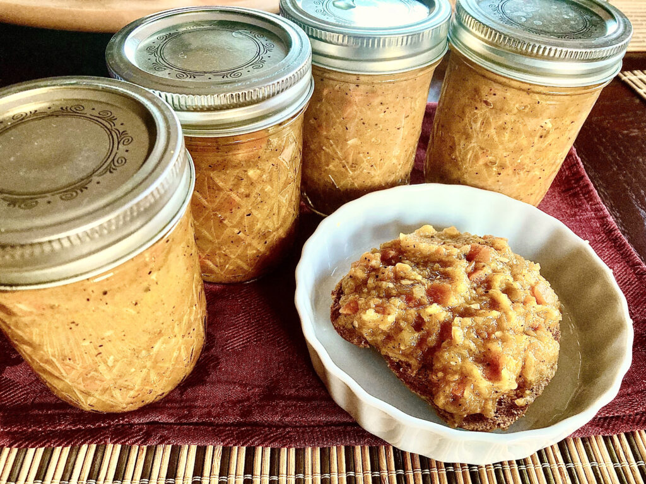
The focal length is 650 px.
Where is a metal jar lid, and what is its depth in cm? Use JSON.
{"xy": [216, 66], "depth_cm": 23.5}
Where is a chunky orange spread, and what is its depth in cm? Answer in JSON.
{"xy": [456, 318], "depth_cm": 22.9}
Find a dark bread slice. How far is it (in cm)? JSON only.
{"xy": [425, 386], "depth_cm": 23.7}
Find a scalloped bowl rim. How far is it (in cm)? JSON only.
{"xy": [431, 426], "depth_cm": 21.3}
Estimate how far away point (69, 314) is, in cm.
19.3
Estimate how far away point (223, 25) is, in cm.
26.1
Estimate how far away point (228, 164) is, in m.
0.240
